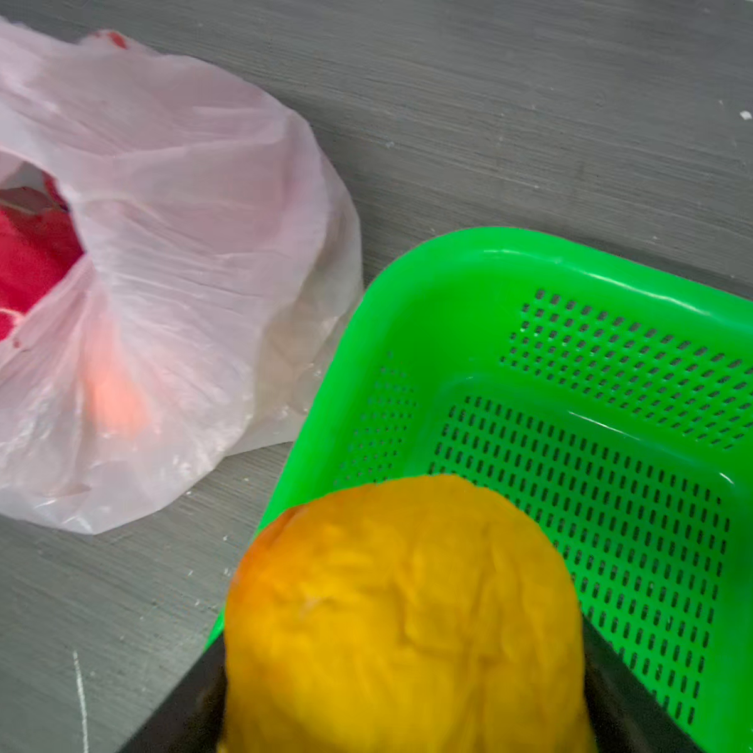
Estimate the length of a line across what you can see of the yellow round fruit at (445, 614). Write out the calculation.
True size ≈ 6.2 cm
Endpoints: (226, 614), (580, 614)
Apparent size = 580 - 226 = 354 px
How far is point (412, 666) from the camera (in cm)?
6.2
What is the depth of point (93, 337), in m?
0.195
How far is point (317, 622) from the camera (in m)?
0.065
